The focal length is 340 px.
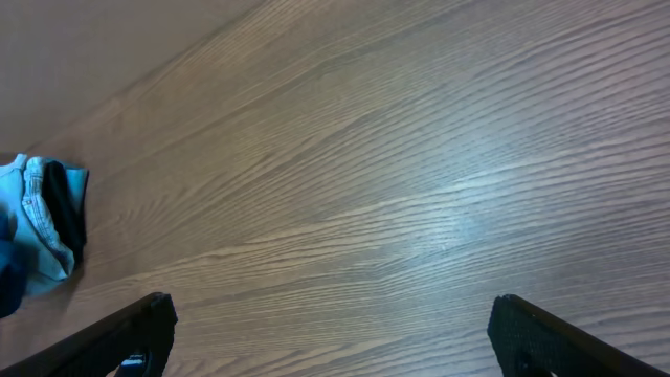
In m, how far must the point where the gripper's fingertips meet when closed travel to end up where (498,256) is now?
0.33

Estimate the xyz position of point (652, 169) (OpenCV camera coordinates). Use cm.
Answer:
(30.7, -1.7, 32.2)

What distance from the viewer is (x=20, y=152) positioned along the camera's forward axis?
2.810ft

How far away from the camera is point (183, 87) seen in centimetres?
62.3

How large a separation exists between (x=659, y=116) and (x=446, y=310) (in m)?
0.28

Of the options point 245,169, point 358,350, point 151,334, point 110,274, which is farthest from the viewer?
point 110,274

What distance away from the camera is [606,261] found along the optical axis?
1.081ft

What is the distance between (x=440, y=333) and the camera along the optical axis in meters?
0.39

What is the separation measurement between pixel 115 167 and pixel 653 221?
0.83 metres

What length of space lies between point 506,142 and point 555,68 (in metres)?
0.09

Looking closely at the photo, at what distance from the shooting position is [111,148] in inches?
27.50

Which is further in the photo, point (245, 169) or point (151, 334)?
point (245, 169)

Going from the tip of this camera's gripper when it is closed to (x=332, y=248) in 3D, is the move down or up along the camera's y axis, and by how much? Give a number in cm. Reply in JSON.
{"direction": "down", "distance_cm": 4.9}

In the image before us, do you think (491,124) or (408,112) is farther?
(408,112)

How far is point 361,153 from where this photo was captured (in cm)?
45.5

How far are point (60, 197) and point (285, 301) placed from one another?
530 mm

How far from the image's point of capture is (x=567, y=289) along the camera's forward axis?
1.117ft

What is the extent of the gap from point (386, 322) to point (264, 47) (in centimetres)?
44.9

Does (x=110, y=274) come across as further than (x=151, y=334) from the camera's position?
Yes

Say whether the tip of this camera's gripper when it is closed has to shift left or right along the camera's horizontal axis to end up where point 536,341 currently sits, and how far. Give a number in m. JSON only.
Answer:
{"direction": "right", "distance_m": 0.045}

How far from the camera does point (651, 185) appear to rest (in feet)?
1.05

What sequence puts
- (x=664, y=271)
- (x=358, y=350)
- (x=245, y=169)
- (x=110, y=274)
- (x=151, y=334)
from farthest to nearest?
(x=110, y=274) > (x=245, y=169) > (x=358, y=350) > (x=664, y=271) > (x=151, y=334)

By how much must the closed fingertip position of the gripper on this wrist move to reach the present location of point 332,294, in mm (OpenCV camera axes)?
(1, 109, 357)

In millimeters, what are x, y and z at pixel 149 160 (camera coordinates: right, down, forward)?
(-347, -49, 642)

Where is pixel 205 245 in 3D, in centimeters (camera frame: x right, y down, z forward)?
(-20.7, 9.7, 55.7)

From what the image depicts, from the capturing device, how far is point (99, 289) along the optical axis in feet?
2.18

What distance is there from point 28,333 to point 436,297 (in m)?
0.91
